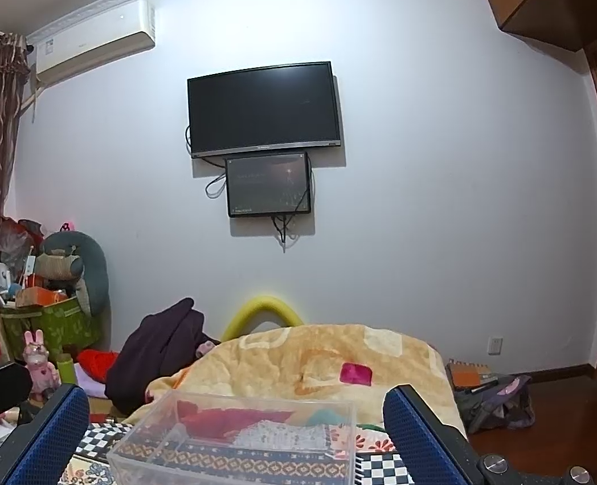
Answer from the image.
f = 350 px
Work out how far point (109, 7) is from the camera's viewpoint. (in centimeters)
approx. 165.0 cm
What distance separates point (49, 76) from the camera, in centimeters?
approx. 169.4 cm
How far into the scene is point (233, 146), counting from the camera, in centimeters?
approx. 164.3 cm
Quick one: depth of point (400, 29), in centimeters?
approx. 160.7 cm
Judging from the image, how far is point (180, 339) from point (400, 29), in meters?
approx. 1.841 m
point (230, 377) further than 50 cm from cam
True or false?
true
